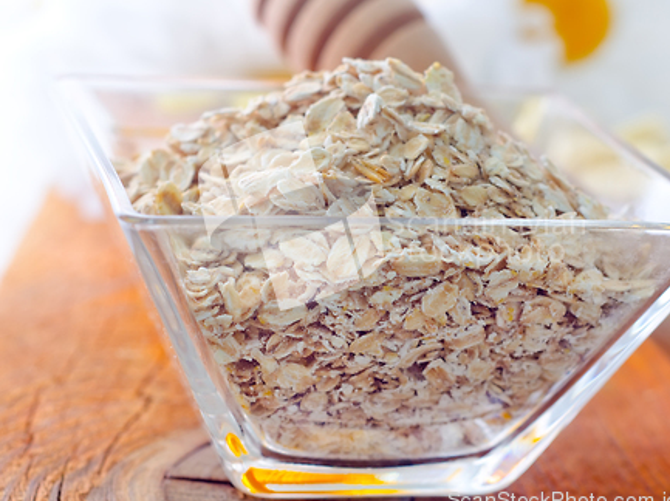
From where this photo was taken, how far away is the transparent glass bowl at column 410, row 365, in centimeters?
15.3 centimetres, roughly.
what is distance between the transparent glass bowl at column 410, row 365 and the wooden honey dipper at column 339, row 10
Answer in centimeters.
Around 11.1 centimetres, point to point.
Is the wooden honey dipper nearer to the point the photo was taken from than point column 64, row 207? Yes or no?
Yes.
